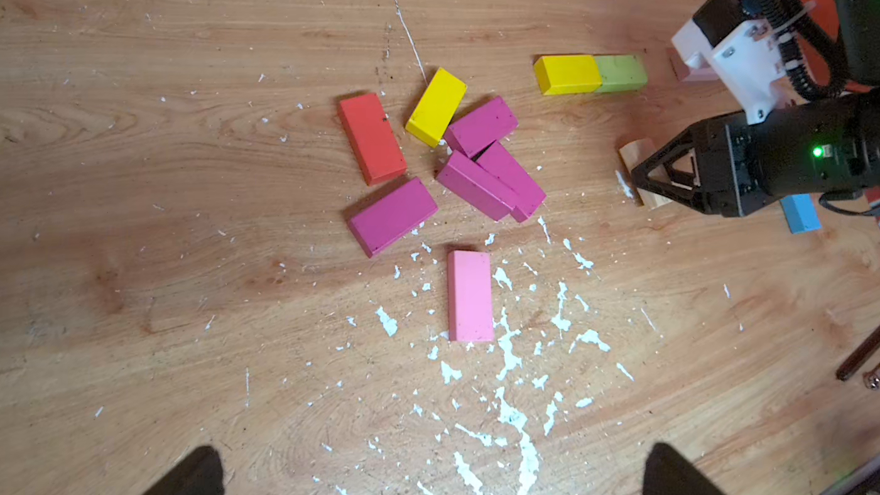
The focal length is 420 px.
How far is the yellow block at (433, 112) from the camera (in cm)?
35.0
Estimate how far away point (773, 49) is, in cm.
28.7
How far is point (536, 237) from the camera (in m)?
0.347
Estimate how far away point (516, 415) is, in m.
0.302
